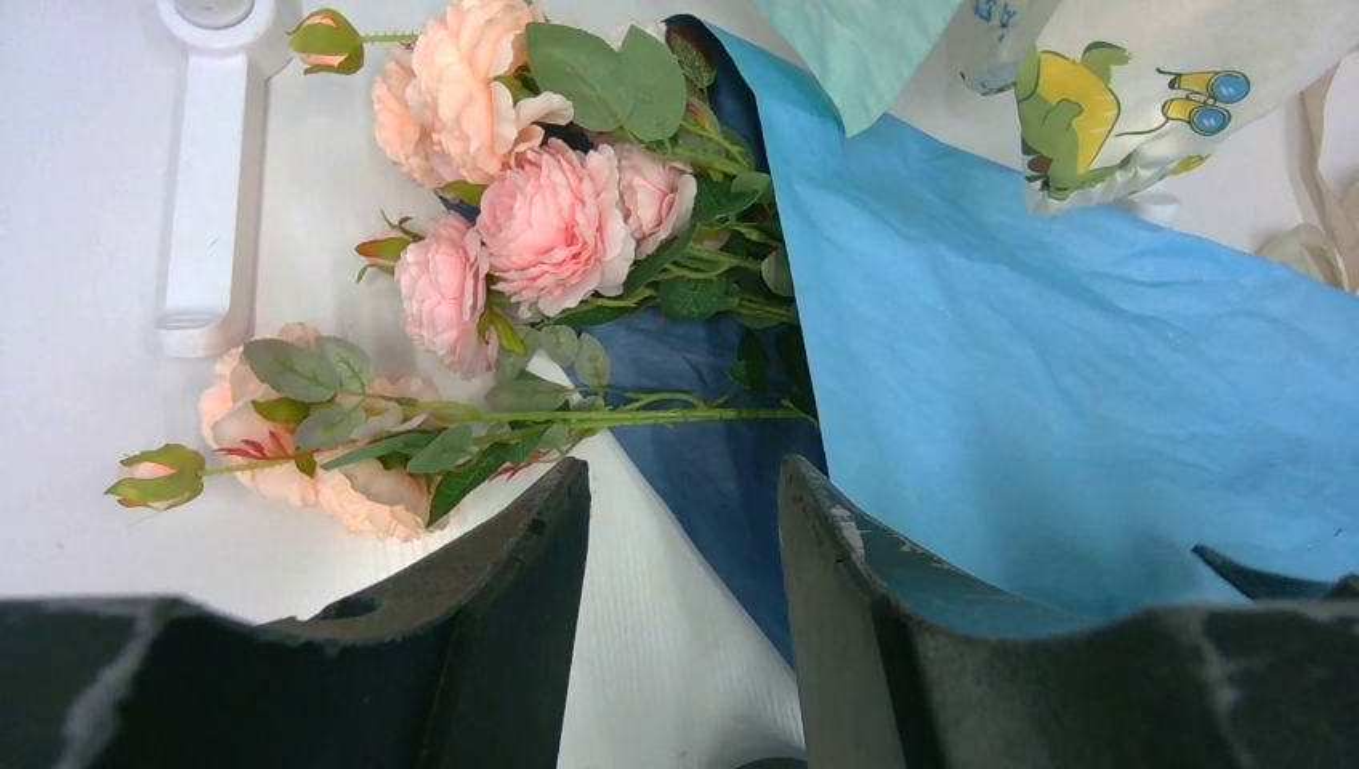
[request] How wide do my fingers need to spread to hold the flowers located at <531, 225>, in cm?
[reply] 5.9 cm
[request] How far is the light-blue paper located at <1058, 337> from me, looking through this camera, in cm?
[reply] 36.5 cm
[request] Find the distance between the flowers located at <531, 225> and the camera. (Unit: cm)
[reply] 27.3 cm
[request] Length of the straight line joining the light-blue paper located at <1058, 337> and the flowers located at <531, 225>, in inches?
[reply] 10.9 in
